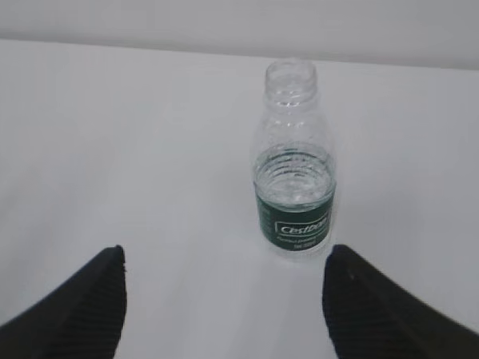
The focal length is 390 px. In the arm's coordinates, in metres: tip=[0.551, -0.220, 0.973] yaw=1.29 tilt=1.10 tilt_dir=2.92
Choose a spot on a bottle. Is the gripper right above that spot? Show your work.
Bottle: pixel (296, 179)
Where the gripper would land: below the image
Offset right in the image ≈ 0.042 m
Offset up in the image ≈ 0.106 m
Image right, in the arm's axes = (cos(yaw), sin(yaw)) = (cos(1.29), sin(1.29)) = (0.277, 0.961)
Image up, in the arm's axes = (-sin(yaw), cos(yaw)) = (-0.961, 0.277)
Move = offset right × image right + offset up × image up = 0.042 × (0.277, 0.961) + 0.106 × (-0.961, 0.277) = (-0.090, 0.070) m
Target = tip + move = (0.551, -0.220) + (-0.090, 0.070) = (0.461, -0.150) m
Length of the move = √((-0.090)² + 0.070²) = 0.114 m
Lined up (within 0.02 m)? 0.114 ≥ 0.02, so no
